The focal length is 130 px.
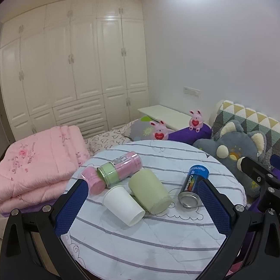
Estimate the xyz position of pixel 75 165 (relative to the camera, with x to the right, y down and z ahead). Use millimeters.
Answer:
(-436, 172, 811)

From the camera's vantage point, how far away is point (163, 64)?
1636 millimetres

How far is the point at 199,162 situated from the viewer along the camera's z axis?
0.448 meters

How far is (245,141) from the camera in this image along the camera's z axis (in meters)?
0.654

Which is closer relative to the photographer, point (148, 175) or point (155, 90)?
point (148, 175)

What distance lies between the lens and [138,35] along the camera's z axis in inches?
65.35

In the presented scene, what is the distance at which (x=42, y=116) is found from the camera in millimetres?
1531

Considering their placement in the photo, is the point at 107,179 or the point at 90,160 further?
the point at 90,160

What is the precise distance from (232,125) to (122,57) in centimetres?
177.5

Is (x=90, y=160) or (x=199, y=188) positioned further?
(x=90, y=160)

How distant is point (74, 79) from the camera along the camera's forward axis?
157.8cm

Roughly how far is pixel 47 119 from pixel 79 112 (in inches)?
19.98

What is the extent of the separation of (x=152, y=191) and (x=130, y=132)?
121.5cm

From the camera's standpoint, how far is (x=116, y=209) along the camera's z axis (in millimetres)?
264

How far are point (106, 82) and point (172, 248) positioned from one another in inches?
80.03

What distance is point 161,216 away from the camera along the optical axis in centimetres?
28.4

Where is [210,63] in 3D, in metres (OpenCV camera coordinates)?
(0.689, -0.755, 1.004)
